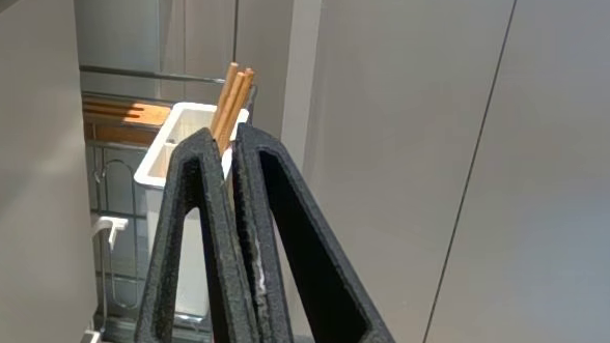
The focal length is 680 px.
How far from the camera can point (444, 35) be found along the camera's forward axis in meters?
0.822

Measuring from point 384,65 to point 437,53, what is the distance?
0.061 metres

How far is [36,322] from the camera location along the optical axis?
473mm

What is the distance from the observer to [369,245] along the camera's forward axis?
977mm

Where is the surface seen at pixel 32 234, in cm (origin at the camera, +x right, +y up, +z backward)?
(-18.9, -4.4, -44.2)

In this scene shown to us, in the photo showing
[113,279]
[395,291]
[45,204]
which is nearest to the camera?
[45,204]

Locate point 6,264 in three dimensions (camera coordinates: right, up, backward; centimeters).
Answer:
(-19.1, -6.0, -40.5)

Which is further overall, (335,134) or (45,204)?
(335,134)

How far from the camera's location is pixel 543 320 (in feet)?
3.346

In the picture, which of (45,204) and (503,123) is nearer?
(45,204)

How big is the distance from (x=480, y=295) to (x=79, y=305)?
619 mm

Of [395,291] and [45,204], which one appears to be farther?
[395,291]

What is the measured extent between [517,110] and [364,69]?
18.5cm

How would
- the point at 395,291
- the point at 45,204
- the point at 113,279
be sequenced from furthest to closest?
the point at 395,291, the point at 113,279, the point at 45,204

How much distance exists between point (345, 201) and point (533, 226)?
0.784 feet

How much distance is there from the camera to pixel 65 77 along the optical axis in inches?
18.50

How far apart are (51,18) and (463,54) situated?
53.2 centimetres

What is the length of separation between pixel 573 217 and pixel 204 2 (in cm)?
53.8

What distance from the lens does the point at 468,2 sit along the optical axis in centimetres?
80.3

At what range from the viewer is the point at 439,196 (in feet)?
3.046

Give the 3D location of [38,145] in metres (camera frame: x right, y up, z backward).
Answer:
(-0.182, 0.018, -0.436)

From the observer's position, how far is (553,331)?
3.375 ft

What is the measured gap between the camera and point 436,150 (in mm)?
897
